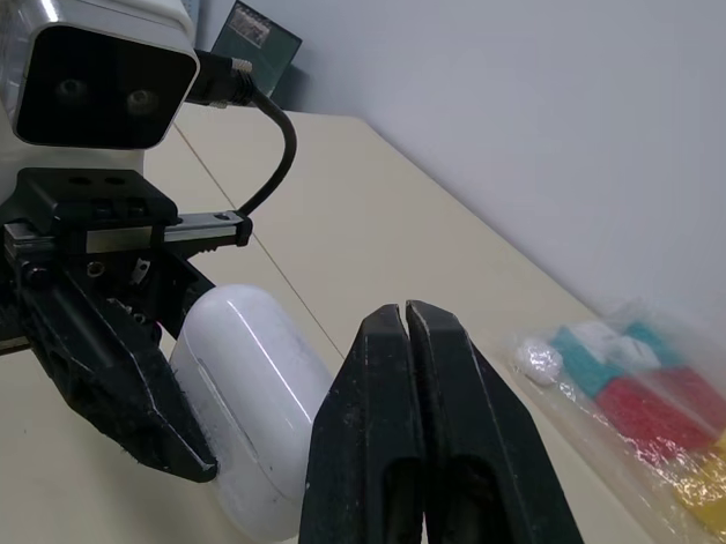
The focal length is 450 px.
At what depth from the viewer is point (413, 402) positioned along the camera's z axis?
64mm

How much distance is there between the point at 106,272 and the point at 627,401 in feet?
1.481

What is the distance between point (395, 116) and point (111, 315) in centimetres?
79.7

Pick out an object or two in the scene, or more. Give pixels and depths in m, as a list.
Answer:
- case [256,388]: 0.093 m

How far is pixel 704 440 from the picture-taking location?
0.405 meters

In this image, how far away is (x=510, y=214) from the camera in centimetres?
70.2

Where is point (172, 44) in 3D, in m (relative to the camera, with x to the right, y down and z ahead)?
(-0.050, -0.060, 0.119)

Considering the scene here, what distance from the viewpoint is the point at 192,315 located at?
0.109 metres

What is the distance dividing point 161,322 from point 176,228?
0.036 metres

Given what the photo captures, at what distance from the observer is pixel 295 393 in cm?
9.1

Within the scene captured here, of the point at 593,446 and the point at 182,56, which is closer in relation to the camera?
the point at 182,56

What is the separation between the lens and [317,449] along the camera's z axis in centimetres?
6.0

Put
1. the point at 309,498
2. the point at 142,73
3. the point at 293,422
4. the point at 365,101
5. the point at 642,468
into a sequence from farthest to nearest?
the point at 365,101 → the point at 642,468 → the point at 142,73 → the point at 293,422 → the point at 309,498

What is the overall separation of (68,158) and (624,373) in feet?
1.636

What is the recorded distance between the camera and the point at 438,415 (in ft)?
0.206

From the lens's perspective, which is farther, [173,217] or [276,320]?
[173,217]

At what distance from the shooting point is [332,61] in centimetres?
93.8

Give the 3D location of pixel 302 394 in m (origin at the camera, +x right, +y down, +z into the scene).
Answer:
(-0.012, 0.025, 0.091)
